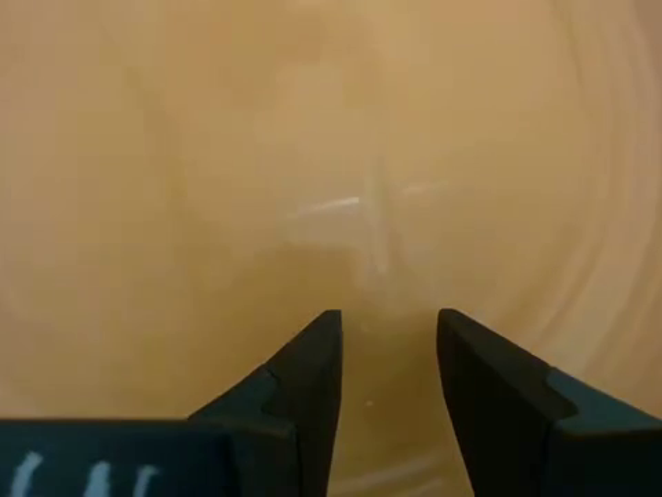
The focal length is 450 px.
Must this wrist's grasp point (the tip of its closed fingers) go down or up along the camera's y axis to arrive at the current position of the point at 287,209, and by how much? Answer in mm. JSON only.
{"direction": "up", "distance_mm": 30}

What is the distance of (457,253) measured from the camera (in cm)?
12.6

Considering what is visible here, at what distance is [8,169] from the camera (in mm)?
123

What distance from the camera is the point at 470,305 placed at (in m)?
0.126

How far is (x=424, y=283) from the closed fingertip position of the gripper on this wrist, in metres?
0.022

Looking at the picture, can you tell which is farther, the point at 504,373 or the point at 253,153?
the point at 253,153

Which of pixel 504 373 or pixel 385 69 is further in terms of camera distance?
pixel 385 69

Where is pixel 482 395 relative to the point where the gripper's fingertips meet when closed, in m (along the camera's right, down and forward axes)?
(0.013, 0.006, -0.031)

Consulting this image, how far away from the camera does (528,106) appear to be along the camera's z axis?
0.426 ft

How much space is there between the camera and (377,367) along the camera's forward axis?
0.387ft

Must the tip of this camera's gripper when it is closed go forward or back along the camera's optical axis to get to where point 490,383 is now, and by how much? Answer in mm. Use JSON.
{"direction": "back", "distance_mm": 34}

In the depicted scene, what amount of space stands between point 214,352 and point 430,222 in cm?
7.0

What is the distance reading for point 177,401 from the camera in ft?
0.402

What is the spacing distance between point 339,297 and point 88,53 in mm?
94

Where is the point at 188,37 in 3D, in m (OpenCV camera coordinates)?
(-0.039, -0.057, 0.122)

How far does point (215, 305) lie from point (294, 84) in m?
0.065

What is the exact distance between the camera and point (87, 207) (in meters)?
0.126

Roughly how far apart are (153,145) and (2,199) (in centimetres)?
4.3

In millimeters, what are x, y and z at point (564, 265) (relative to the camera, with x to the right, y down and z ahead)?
(67, 5, 127)

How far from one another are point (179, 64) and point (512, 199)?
0.101 metres

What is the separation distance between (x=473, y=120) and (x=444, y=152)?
1.3 centimetres

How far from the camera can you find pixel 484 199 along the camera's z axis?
12.8 centimetres

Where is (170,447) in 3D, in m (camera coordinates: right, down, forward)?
(-0.013, 0.016, 0.036)

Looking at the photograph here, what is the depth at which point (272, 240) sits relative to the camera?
0.409ft

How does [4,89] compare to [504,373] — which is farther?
[4,89]
